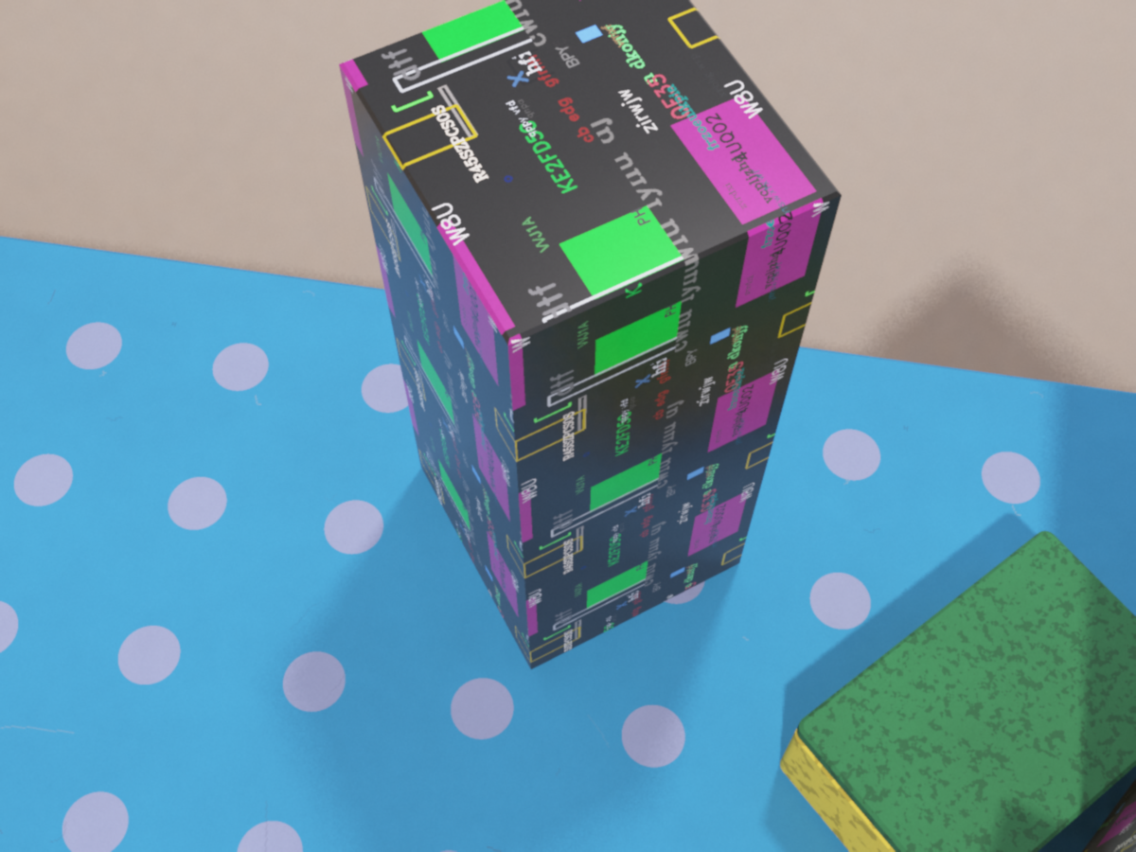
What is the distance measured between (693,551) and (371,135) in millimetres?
164

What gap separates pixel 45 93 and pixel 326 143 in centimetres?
19.0

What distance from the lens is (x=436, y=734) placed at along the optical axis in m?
0.404

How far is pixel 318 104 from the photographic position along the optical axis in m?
0.906

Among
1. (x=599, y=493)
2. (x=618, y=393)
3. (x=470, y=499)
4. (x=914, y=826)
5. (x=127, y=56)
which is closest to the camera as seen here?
(x=618, y=393)

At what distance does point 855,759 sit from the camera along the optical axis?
1.181ft

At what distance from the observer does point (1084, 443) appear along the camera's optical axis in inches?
17.63

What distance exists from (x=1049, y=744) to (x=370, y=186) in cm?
22.0

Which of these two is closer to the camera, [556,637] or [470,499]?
[470,499]

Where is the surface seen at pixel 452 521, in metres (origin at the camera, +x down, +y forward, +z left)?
(0.029, 0.430, 0.035)

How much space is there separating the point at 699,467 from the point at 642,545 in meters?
0.036

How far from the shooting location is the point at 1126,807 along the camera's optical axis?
1.227 feet

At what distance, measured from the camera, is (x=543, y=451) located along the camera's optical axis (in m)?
0.295

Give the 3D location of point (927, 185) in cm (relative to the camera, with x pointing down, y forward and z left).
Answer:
(-15.0, 87.8, -22.3)

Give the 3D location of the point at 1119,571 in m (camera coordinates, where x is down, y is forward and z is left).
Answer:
(0.044, 0.427, -0.167)

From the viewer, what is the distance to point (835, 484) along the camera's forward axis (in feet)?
1.447

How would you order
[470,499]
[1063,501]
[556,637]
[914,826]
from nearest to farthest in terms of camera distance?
[914,826] < [470,499] < [556,637] < [1063,501]

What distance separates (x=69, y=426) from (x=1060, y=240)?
667 millimetres

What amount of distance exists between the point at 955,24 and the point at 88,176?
613 millimetres

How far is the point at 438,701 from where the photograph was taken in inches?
16.06

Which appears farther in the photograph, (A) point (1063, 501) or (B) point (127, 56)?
(B) point (127, 56)

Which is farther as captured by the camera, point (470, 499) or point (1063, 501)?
point (1063, 501)

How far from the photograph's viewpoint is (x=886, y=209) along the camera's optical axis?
2.970 ft
